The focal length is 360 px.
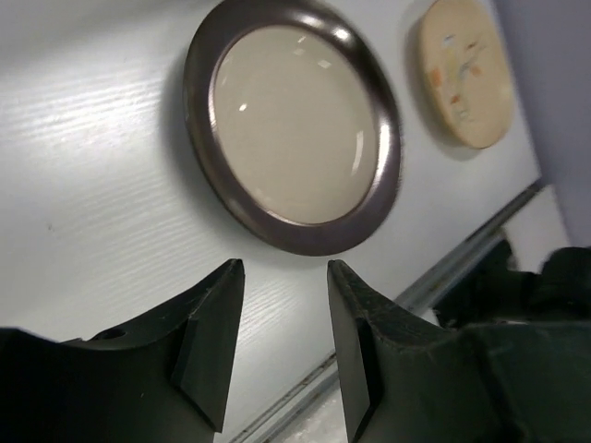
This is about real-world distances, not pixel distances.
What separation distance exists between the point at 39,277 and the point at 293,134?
212 mm

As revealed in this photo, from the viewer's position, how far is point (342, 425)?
322mm

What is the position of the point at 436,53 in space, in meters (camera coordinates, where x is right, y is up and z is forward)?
(0.174, 0.217, 0.450)

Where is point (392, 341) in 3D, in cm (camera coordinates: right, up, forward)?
(1.6, -2.0, 6.2)

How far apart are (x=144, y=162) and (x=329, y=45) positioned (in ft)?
0.66

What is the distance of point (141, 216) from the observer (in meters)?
0.25

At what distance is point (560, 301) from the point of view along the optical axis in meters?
0.36

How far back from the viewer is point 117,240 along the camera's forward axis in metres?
0.24

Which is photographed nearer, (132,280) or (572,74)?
(132,280)

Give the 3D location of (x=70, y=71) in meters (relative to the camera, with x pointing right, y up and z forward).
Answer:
(-0.145, 0.099, 0.228)

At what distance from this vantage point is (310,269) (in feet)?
1.06

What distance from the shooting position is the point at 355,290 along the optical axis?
0.344 feet

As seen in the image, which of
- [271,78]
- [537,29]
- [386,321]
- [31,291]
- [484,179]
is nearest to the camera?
[386,321]

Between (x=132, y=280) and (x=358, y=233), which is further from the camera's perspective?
(x=358, y=233)

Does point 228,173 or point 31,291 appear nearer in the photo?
point 31,291

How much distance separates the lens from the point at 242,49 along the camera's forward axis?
286 mm

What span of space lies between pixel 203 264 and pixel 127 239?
0.06 meters

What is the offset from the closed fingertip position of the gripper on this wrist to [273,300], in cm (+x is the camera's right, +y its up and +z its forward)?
(-1.4, -4.5, 15.0)

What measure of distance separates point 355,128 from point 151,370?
323 millimetres

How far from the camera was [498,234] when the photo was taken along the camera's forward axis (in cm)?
51.0

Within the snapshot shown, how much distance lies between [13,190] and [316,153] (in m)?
0.22

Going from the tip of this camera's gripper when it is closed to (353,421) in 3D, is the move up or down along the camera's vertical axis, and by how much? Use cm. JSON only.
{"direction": "down", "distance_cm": 3.3}

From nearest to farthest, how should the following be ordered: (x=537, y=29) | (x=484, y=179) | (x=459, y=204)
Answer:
(x=459, y=204) < (x=484, y=179) < (x=537, y=29)

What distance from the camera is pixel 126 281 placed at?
23.7cm

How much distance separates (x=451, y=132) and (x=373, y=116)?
137mm

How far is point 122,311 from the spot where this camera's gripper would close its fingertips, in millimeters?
144

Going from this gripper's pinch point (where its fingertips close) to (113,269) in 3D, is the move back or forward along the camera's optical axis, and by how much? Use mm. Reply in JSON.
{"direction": "forward", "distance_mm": 84}
